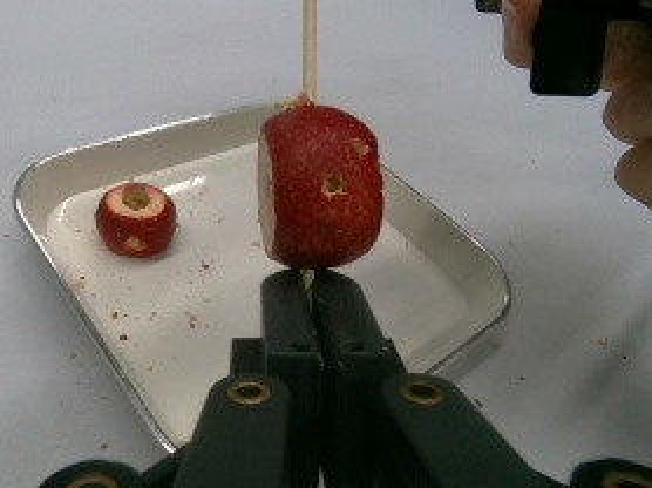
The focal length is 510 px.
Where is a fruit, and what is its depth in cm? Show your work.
Pixel: (137, 212)
Endpoints: (97, 219), (174, 219)
Span in the image = 174 - 97 = 77 px
Physical span ≈ 2.8 cm
Distance from the camera = focal length · physical span / span in the image = 510 · 2.8 / 77 = 18.5 cm
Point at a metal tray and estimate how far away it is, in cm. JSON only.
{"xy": [165, 308], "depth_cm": 17.9}
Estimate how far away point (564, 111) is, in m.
0.353
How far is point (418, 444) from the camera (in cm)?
5.8
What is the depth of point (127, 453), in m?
0.146
